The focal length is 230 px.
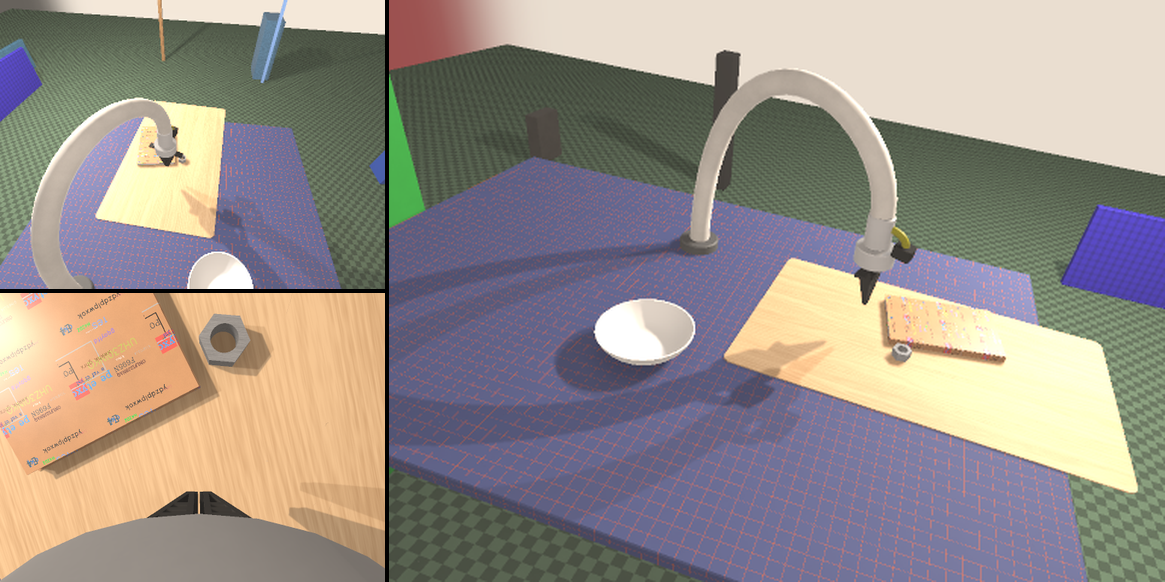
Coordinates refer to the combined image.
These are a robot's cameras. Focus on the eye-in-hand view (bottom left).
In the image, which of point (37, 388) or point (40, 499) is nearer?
point (37, 388)

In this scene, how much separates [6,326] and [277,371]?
211 millimetres

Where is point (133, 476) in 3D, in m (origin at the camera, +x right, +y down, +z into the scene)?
(-0.050, 0.034, 0.198)

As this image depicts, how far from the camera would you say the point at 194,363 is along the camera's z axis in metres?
0.19

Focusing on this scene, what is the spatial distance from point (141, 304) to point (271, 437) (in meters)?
0.14

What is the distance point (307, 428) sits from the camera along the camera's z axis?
0.19m

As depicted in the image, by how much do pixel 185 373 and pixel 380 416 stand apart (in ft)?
0.51

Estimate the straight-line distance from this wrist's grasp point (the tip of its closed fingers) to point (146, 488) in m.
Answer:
0.09

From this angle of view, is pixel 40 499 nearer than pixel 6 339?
No

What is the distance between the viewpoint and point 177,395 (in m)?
0.17

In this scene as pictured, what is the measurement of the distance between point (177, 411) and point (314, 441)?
11.2 cm

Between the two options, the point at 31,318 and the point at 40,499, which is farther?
the point at 40,499

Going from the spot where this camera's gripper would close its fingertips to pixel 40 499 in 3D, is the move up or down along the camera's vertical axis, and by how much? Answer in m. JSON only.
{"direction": "down", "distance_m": 0.022}

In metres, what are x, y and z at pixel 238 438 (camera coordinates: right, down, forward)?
(0.038, 0.001, 0.190)

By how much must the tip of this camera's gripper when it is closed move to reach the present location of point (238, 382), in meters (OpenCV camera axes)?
(0.033, -0.076, 0.059)

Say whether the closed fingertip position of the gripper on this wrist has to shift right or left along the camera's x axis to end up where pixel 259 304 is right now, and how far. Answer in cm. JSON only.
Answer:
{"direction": "right", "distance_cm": 4.8}

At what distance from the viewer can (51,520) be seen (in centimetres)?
20.7

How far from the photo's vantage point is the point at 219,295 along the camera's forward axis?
180 mm

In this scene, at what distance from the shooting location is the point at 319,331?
17.9 centimetres

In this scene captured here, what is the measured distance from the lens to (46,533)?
20.8 cm

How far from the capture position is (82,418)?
0.18m

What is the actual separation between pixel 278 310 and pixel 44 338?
18.0 cm

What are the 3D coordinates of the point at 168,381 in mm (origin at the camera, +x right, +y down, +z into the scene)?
(-18, -42, 174)

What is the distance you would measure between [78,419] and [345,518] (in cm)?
22.9

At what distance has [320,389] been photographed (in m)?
0.18
